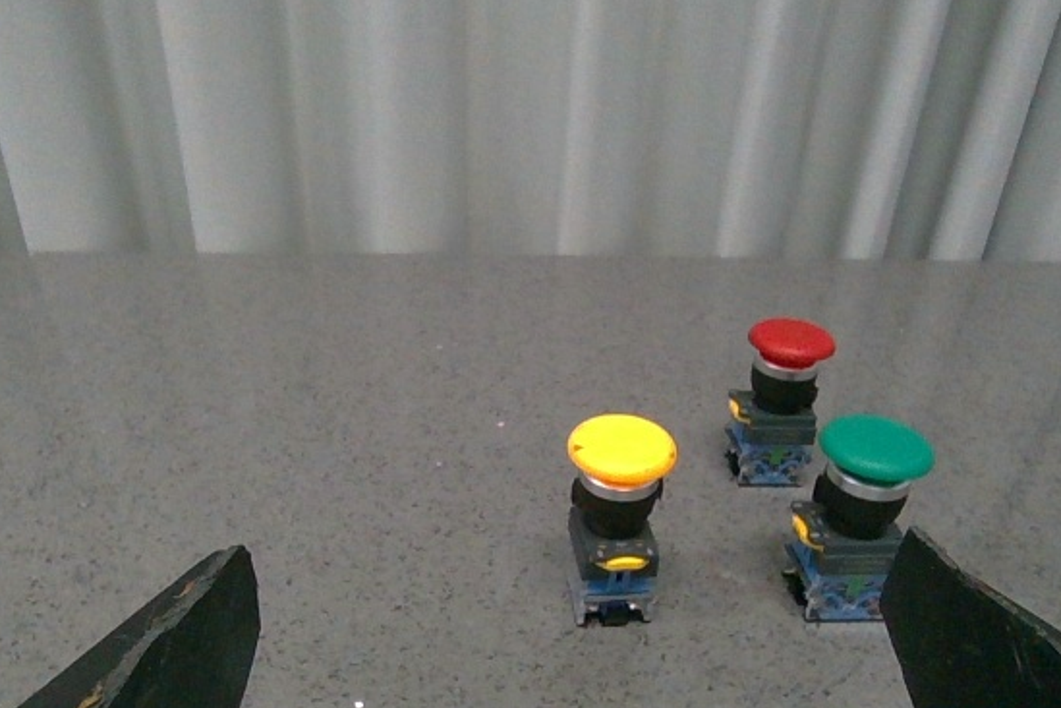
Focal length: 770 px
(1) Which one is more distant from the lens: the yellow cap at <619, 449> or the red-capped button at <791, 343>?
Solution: The red-capped button is farther.
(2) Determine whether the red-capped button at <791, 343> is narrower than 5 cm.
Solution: Yes.
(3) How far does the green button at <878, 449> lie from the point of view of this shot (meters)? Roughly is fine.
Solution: Close to 0.27 m.
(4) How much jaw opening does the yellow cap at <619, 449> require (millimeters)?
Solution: Best guess: 37 mm.
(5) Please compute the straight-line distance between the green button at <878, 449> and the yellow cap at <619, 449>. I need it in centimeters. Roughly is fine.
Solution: Around 9 cm, point to point.
